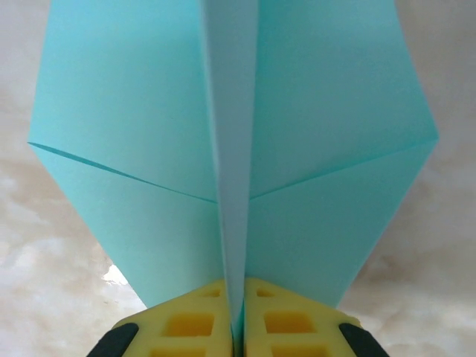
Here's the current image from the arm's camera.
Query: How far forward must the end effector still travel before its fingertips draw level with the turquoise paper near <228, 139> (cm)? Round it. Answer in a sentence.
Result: The forward distance from the fingertips along the approach axis to the turquoise paper near <228, 139> is 1 cm.
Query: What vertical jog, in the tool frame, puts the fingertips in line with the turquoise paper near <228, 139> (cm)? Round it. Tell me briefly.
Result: It's 5 cm up in the gripper's frame.
